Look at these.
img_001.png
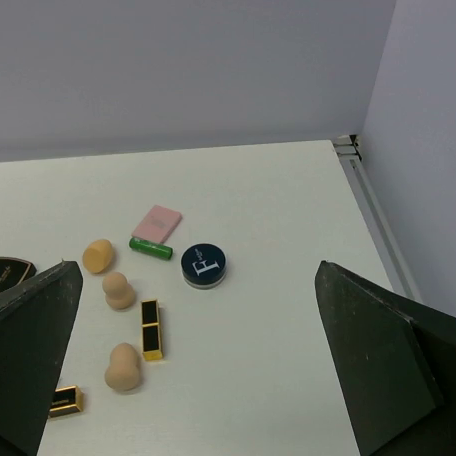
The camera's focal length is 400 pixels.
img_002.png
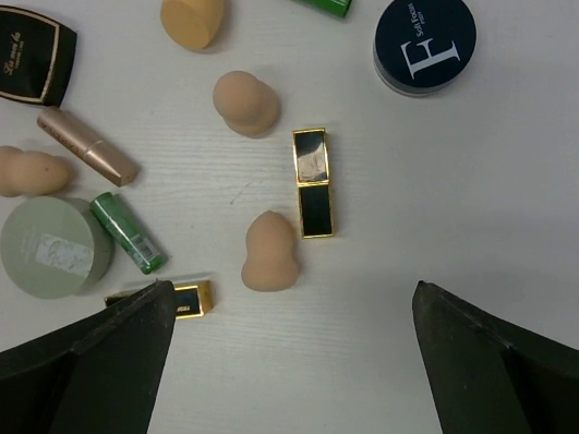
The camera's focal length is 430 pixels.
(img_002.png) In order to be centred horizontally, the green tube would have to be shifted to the right.
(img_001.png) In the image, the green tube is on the left.
